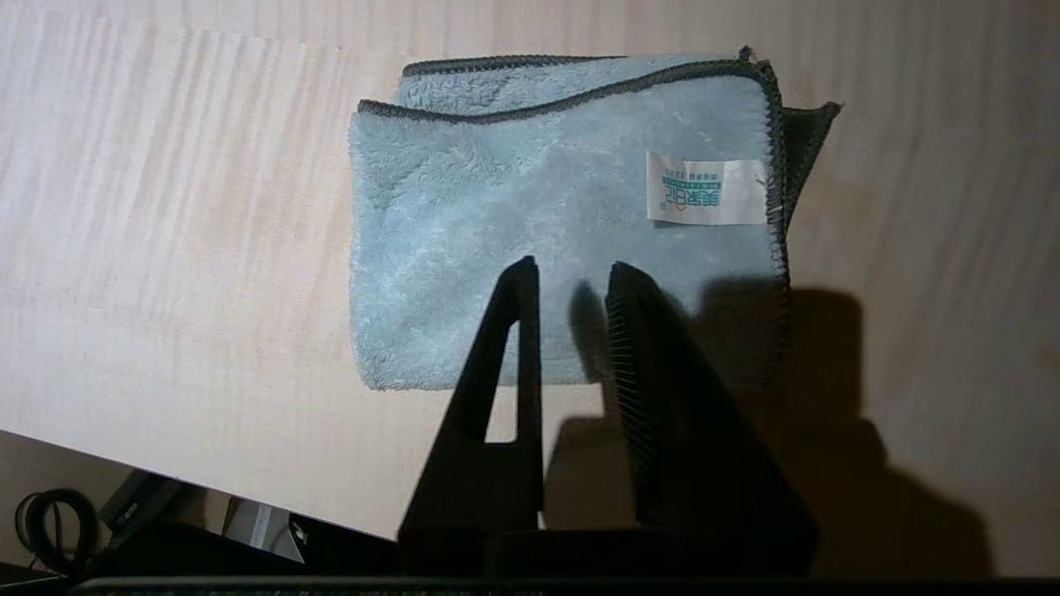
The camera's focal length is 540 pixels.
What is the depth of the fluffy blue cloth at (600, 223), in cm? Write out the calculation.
Physical size ≈ 16.2 cm
Endpoints: (355, 223), (784, 223)
Apparent size = 784 - 355 = 429 px
Distance = focal length × physical size / apparent size = 540 × 16.2 / 429 = 20.4 cm
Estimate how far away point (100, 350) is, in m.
0.266
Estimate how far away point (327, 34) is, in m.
0.238
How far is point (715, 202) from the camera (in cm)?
18.9
